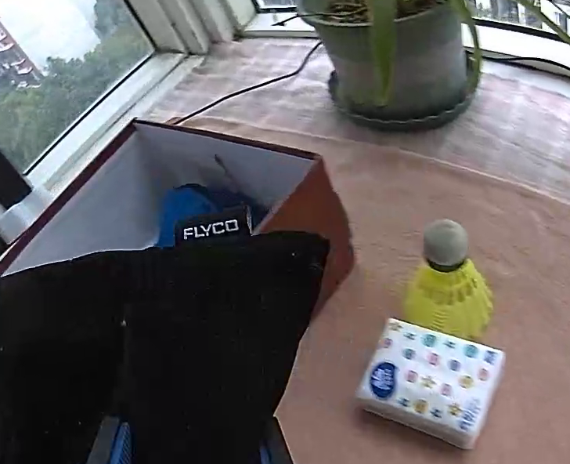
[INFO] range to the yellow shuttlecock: 267 mm
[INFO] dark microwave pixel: No dark microwave in this image
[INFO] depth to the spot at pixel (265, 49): 608 mm
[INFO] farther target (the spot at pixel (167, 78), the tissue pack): The spot at pixel (167, 78)
